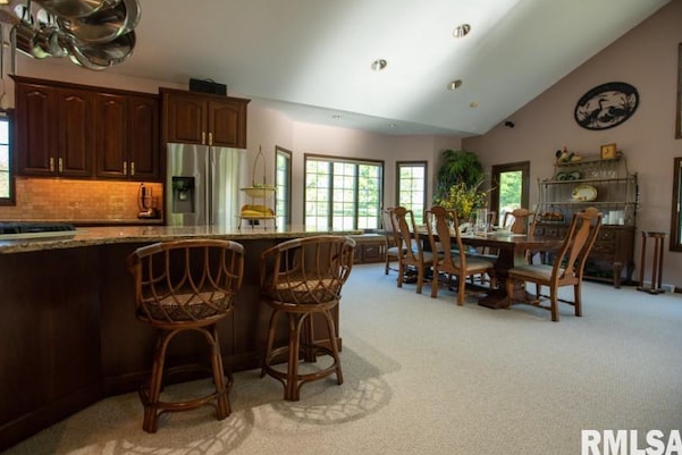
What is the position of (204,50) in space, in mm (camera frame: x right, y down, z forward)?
(-1519, -1973, 3975)

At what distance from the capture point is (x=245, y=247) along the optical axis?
222 centimetres

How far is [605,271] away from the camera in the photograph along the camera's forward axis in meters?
5.38

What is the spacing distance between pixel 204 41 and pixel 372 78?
2.29 m

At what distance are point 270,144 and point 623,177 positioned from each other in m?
5.30

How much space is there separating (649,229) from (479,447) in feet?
17.2

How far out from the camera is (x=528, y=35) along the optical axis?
16.4ft

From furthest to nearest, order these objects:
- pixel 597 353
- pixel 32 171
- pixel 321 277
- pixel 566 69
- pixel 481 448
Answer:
pixel 566 69, pixel 32 171, pixel 597 353, pixel 321 277, pixel 481 448

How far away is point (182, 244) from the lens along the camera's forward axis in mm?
1491

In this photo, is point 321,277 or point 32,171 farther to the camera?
point 32,171

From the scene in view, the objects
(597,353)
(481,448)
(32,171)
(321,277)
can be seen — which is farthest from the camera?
(32,171)

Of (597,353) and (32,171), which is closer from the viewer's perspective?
(597,353)

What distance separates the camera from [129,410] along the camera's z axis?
5.94ft

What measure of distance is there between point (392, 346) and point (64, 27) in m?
2.83

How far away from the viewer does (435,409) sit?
6.23 feet

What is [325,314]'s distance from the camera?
2.01 metres

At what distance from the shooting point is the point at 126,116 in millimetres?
3970

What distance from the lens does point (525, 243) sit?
11.6 feet

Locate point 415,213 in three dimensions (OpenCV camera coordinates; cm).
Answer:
(155, -28, 751)

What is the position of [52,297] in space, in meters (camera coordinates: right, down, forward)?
(-1.34, 0.33, 1.65)

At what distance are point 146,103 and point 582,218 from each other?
15.4ft

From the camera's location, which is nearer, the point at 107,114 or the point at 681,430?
the point at 681,430

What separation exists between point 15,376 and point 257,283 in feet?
3.90
